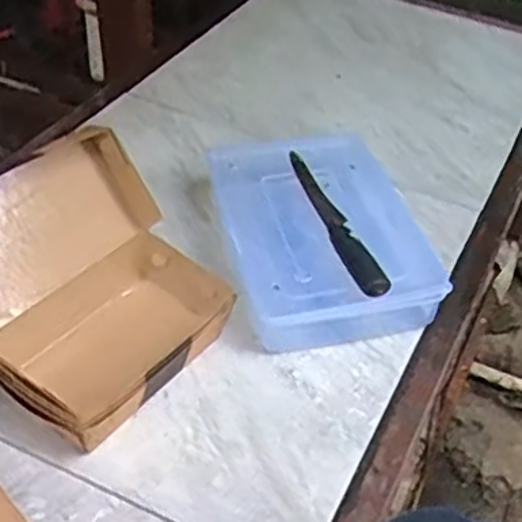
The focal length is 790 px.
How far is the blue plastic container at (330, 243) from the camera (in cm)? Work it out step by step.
Opposite edges: (310, 137), (354, 341)
Actual size ≈ 21.7 cm
Size in pixels = √((354 − 310)² + (341 − 137)²) = 209 px
Depth = focal length × actual size ÷ size in pixels = 790 × 21.7 ÷ 209 = 82.0 cm
